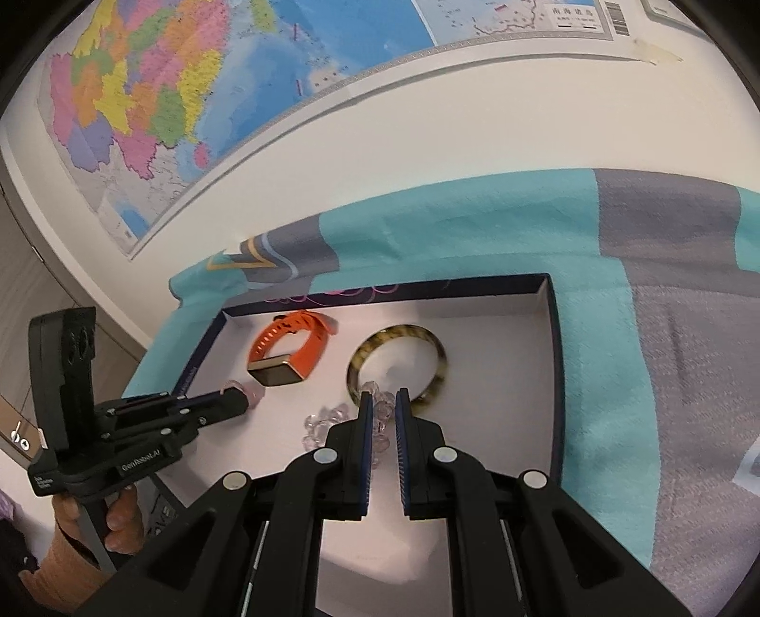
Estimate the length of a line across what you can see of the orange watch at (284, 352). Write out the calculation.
Physical size ≈ 6.7 cm
Endpoints: (264, 386), (311, 311)
Size in pixels = √((311 − 264)² + (386 − 311)²) = 89 px
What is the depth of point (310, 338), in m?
0.199
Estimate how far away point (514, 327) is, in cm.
15.7
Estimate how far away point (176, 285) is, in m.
0.465
